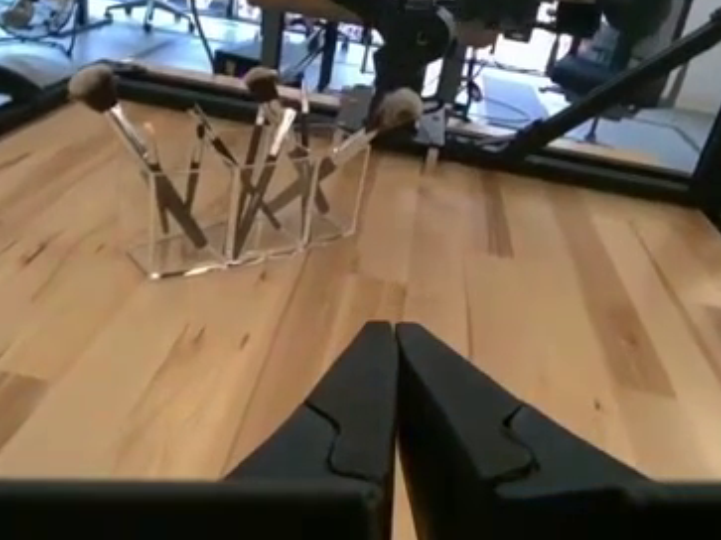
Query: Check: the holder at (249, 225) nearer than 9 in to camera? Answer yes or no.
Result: no
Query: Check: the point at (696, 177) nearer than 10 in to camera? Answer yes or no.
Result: no
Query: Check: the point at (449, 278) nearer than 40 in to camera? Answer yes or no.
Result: yes
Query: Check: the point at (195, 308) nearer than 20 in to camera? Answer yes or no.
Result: yes
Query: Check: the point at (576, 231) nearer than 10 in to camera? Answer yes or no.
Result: no
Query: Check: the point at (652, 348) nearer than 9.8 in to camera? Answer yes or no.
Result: no
